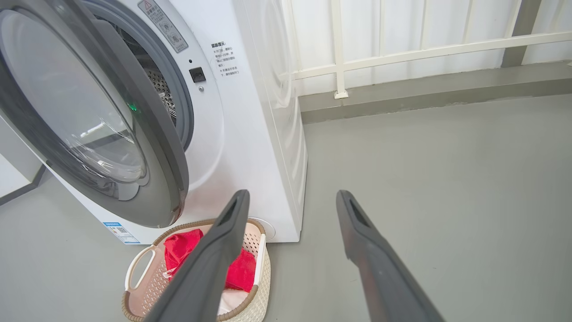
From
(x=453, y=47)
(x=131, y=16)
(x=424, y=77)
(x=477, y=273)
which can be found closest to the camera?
(x=131, y=16)

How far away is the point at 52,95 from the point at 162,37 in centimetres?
26.9

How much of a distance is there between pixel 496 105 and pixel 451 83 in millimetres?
227

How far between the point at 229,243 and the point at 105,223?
80.6 centimetres

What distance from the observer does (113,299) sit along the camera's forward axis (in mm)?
580

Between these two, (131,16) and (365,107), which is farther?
(365,107)

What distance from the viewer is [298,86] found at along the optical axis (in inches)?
49.78

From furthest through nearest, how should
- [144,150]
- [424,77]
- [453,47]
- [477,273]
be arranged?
[424,77] → [453,47] → [477,273] → [144,150]

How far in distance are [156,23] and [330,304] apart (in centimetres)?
61.1

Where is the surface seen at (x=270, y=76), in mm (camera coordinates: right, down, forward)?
(-31, -169, 442)

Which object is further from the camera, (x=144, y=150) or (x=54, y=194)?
(x=54, y=194)

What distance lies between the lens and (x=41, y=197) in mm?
1213

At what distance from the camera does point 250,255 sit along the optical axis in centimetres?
56.0

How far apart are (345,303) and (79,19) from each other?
0.602 meters

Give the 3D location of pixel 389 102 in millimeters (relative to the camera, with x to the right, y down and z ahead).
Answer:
(537, -293, 1122)

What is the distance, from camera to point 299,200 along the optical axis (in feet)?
2.076

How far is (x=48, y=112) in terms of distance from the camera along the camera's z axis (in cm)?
43.3

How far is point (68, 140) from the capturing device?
45.5 centimetres

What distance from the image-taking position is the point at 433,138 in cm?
86.1

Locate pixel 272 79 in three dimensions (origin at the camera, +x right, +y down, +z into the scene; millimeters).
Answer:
(-27, -168, 461)

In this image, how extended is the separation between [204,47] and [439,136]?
91.3 cm

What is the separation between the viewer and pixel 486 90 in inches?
39.90
